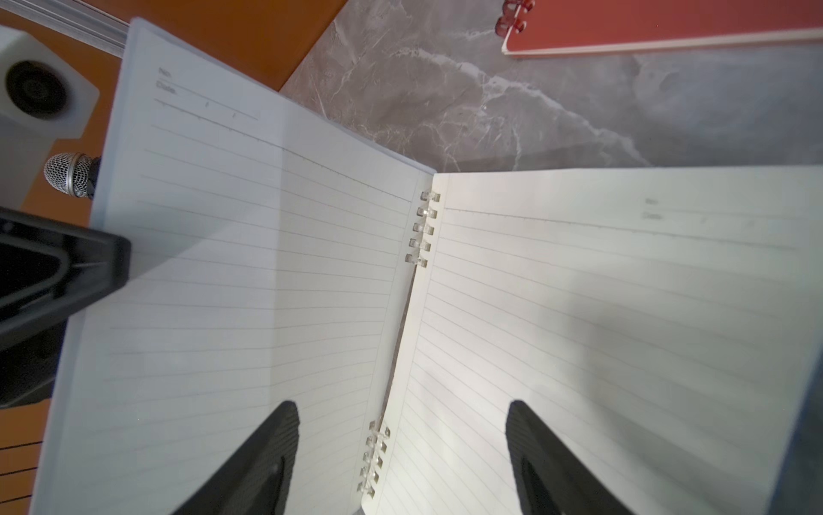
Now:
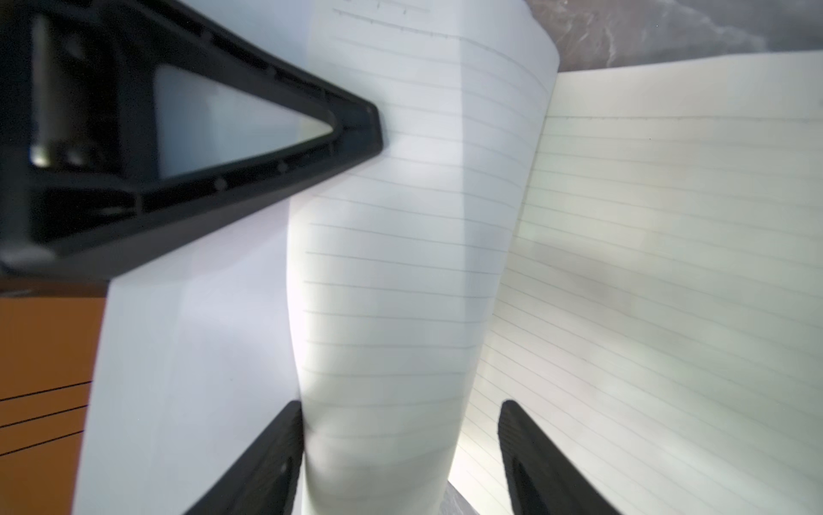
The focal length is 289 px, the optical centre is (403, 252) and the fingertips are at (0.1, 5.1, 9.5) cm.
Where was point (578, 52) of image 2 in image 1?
[495, 149]
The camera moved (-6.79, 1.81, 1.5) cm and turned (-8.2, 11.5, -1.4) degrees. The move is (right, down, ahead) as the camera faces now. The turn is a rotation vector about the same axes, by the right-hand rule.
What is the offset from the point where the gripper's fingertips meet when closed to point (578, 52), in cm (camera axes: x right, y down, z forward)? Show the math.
Match in image 1: (495, 149)
Lens distortion: small
Without the rotation = (495, 149) rotated by (8.2, -11.5, 1.4) degrees = (441, 107)
Disparity in x = 441 - 578 = -137 px
Pixels from centre = 441 - 403 = 38 px
Depth = (focal length * move right - pixels from centre * move ahead) / disparity = (289 * (-6.79) - 38 * 1.5) / (-137) = (-1962.31 - 57) / (-137) = -2019.31 / (-137) = 14.7 cm
Right of the camera: about 9.0 cm
Down from the camera: about -9.5 cm
From the fingertips = (right, down, depth) - fingertips = (9.0, -9.5, 14.7) - (0.1, 5.1, 9.5) = (8.9, -14.6, 5.2) cm
Between the fingers? no
